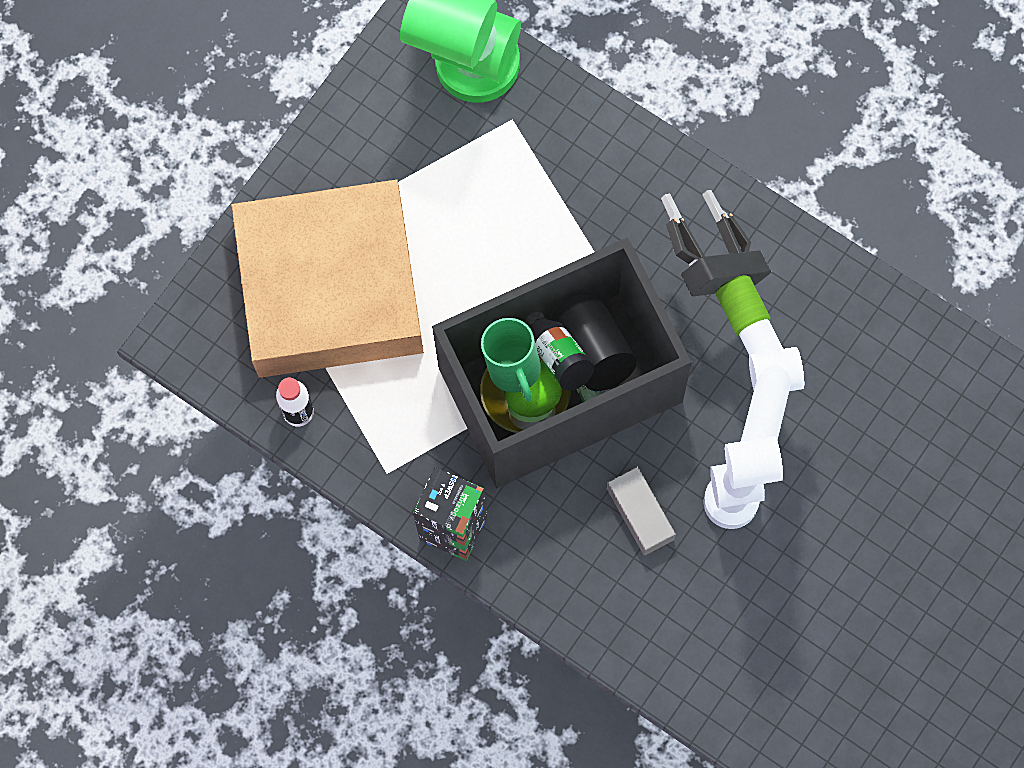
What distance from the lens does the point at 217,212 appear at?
4.579 metres

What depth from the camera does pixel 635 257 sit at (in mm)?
3384

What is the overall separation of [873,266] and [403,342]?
707 mm

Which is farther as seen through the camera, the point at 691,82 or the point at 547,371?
the point at 691,82

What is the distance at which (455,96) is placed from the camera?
367.8 centimetres

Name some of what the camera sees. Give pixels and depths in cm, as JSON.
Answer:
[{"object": "box", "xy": [450, 513], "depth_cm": 332.3}]

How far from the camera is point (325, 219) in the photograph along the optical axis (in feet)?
11.607

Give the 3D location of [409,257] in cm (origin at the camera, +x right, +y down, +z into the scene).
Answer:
(-14.9, -18.4, 355.6)

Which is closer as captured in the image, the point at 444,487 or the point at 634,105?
the point at 444,487

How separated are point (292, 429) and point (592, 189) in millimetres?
573

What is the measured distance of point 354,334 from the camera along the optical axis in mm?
3492

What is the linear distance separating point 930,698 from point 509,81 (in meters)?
1.097

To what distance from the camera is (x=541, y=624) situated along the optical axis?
136.80 inches

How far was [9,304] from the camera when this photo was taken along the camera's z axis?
4.537 metres

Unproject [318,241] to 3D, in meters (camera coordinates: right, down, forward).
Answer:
(-0.280, -0.206, 3.529)

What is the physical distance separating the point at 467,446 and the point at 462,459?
0.021 m

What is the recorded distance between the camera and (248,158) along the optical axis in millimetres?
4606

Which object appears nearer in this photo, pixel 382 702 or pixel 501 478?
pixel 501 478
